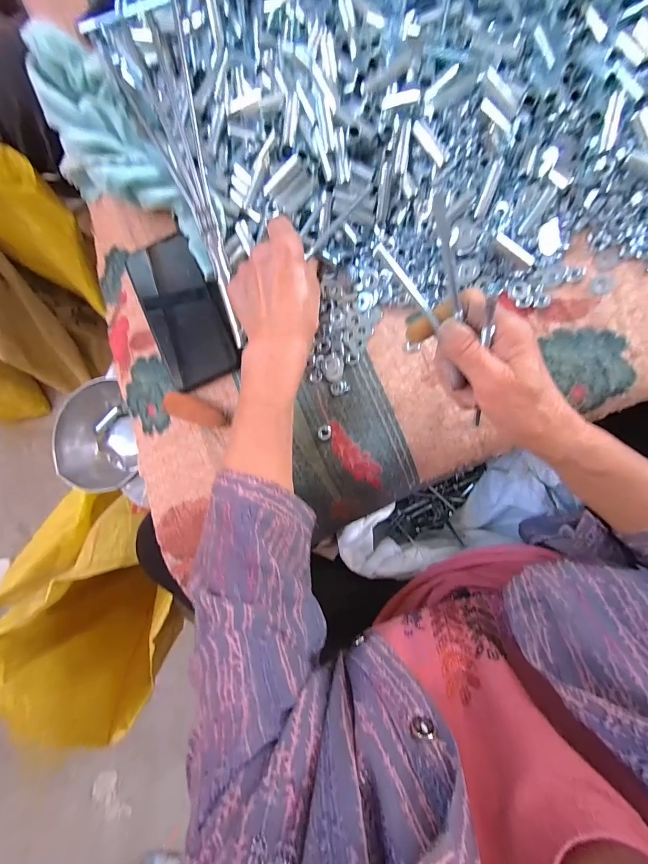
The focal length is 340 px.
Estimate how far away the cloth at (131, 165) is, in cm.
34.6
